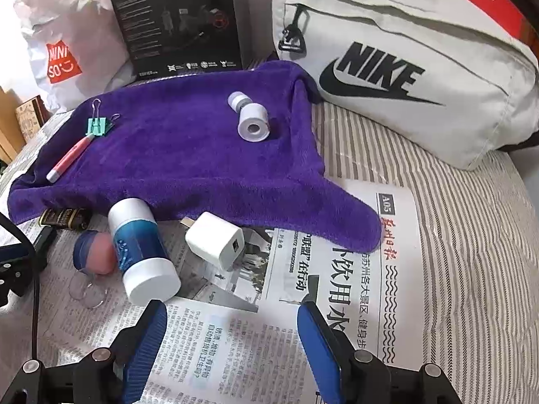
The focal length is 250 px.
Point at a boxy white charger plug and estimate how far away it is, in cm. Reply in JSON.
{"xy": [215, 246], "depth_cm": 15.6}
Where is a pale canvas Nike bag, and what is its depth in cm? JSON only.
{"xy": [413, 71], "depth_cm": 15.9}
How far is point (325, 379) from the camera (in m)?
0.07
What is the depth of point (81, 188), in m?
0.19
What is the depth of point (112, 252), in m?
0.18
